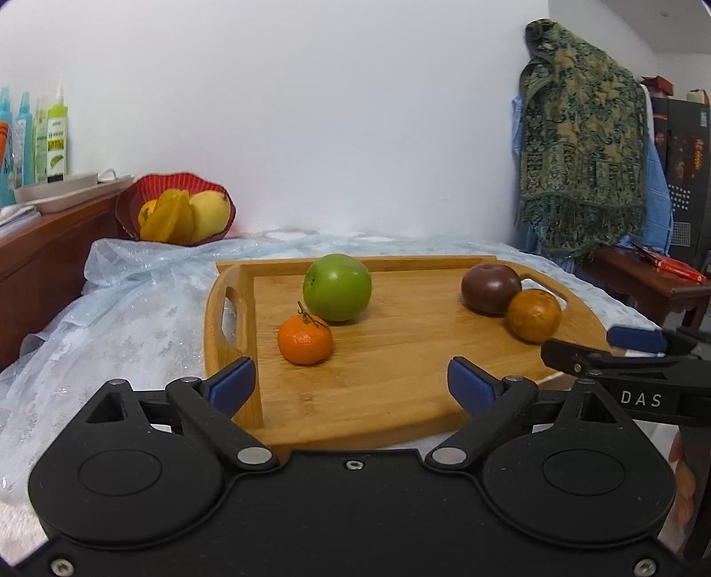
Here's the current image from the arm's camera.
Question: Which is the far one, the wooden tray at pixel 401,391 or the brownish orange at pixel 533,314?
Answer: the brownish orange

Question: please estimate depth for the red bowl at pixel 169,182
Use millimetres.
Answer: 558 millimetres

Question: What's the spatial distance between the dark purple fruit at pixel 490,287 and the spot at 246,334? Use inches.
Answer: 9.1 inches

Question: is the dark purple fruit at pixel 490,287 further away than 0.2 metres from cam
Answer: yes

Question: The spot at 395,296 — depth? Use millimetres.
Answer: 354 millimetres

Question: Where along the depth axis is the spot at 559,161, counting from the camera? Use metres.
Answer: 0.660 metres

